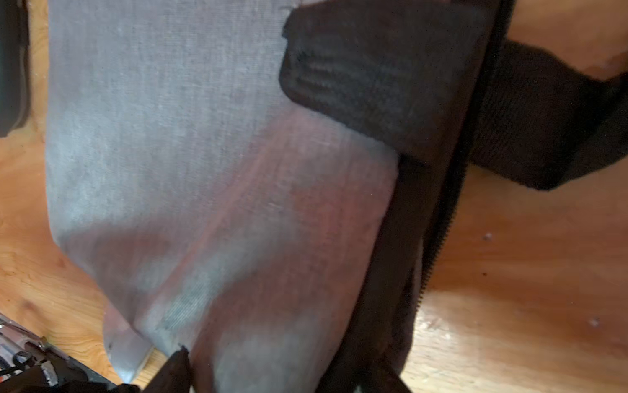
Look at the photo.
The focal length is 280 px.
Which one is closer to the lens, the surface at column 492, row 274 or the webbing handle near column 382, row 58, in this image?
the webbing handle near column 382, row 58

i need the depth for the surface at column 546, row 214
Roughly is fine.
approx. 11 centimetres

Depth reading at the surface at column 603, row 102? Roughly is fine.
approx. 10 centimetres

What's the camera's distance to the surface at column 280, row 68? Roughly is fine.
approx. 10 centimetres

distance from camera to the surface at column 321, row 50? Roughly is fine.
approx. 9 centimetres

What depth does the camera see the surface at column 551, row 140 at? Roughly is fine.
approx. 11 centimetres

the depth at the surface at column 371, row 359? Roughly is fine.
approx. 9 centimetres

